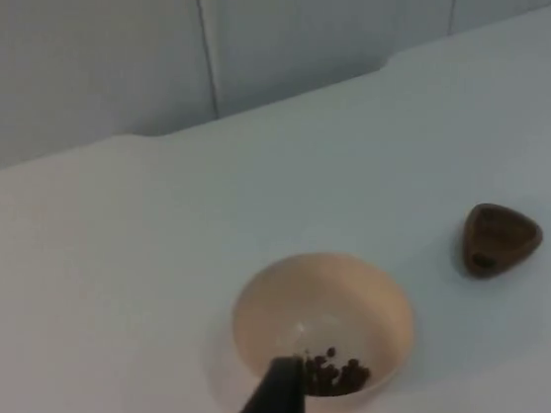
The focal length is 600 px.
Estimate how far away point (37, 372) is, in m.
0.526
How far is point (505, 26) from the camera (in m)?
1.011
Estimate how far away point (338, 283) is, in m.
0.540
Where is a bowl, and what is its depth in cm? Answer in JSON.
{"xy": [311, 303], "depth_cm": 55.1}
